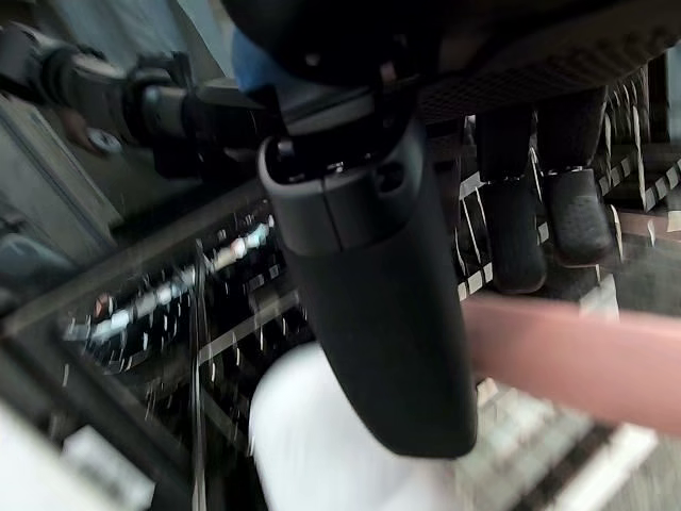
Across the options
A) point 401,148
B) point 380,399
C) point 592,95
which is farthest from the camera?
point 592,95

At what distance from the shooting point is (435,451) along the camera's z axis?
8.6cm

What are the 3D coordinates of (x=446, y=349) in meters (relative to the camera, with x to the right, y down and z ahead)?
(0.020, 0.019, 0.066)

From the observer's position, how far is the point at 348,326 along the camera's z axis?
6.3 cm

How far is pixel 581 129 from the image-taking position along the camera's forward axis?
0.345ft

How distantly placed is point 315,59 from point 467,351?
0.067m

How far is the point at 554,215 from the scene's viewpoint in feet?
0.363

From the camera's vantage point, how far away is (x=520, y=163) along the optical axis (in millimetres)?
120

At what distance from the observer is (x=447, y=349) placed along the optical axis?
6.7 cm

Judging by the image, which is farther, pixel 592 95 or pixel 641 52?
pixel 592 95

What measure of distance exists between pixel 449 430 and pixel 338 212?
0.207 feet

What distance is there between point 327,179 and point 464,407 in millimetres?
64

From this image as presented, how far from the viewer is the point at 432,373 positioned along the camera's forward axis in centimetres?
6.8

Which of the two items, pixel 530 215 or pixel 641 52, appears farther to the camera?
pixel 530 215

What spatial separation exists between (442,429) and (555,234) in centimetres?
7.5

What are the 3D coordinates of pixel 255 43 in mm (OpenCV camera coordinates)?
(-13, -30, 45)

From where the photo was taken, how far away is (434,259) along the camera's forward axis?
2.41 inches

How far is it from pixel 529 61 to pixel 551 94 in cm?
1.9

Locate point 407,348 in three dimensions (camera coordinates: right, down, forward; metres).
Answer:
(0.012, 0.018, 0.064)

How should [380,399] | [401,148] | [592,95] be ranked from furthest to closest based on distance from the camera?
[592,95]
[380,399]
[401,148]

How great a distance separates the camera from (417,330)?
6.2 cm

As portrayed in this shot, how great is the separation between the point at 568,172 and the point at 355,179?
0.310ft
